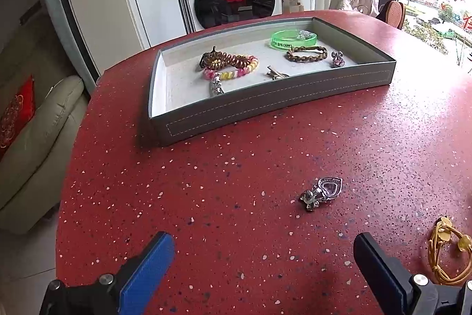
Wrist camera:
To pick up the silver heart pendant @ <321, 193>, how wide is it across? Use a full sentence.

A gripper closing on the silver heart pendant @ <321, 193> needs an opening of about 0.7 inches.

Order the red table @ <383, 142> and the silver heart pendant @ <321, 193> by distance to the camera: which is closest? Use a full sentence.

Looking at the red table @ <383, 142> and the silver heart pendant @ <321, 193>, what sits nearer the lens is the silver heart pendant.

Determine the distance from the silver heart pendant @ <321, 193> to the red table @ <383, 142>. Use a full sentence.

The silver heart pendant @ <321, 193> and the red table @ <383, 142> are 3.6 inches apart.

